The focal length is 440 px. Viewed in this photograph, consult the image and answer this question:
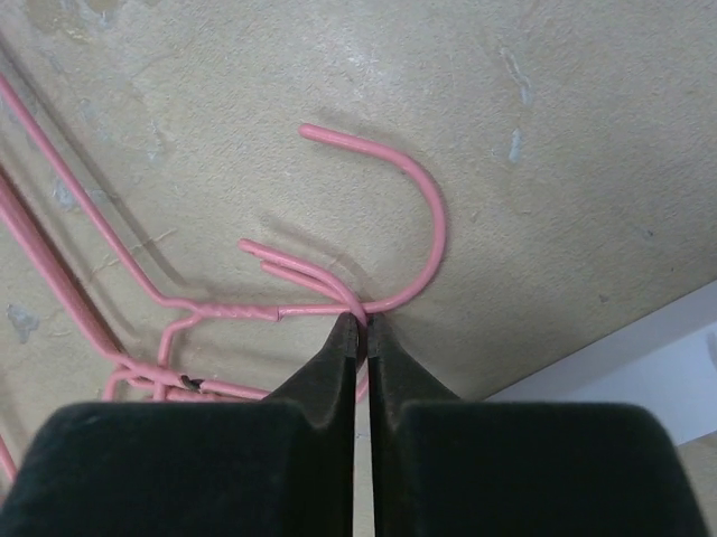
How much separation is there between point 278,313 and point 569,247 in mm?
100

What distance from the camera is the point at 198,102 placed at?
0.147 m

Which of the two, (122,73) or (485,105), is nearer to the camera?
(485,105)

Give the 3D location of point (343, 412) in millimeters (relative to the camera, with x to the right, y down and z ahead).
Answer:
(-4, 22, 70)

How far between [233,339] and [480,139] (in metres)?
0.114

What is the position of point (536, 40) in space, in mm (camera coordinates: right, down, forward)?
(47, -65, 120)

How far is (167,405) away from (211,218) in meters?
0.133

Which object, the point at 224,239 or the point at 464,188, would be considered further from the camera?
the point at 224,239

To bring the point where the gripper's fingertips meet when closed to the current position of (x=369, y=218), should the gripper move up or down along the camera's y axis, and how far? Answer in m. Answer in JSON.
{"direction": "up", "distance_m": 0.034}

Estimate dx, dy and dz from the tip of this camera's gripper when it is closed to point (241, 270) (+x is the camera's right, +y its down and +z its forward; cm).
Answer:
(-4.4, -1.7, 1.1)

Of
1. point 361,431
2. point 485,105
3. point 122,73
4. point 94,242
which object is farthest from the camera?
point 94,242

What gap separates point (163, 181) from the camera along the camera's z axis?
0.158 meters

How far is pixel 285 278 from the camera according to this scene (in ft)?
0.511

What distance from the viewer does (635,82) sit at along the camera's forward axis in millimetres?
118

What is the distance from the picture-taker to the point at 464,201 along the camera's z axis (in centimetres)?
13.6

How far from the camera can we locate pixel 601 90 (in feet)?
0.393

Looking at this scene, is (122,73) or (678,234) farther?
(122,73)

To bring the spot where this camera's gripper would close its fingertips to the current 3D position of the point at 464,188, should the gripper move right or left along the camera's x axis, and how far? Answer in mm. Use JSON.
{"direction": "right", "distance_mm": 31}

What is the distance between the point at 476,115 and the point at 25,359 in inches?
8.60

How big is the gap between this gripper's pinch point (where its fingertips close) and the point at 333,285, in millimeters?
16

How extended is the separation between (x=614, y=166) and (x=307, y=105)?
93mm

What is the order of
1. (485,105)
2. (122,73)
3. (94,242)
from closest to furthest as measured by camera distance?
(485,105) < (122,73) < (94,242)

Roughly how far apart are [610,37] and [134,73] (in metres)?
0.149

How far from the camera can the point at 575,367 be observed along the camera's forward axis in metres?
0.135

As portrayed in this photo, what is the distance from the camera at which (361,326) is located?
0.129 metres

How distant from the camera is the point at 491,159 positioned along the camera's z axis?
0.131 meters

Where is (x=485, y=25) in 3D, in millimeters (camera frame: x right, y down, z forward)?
(34, -70, 122)
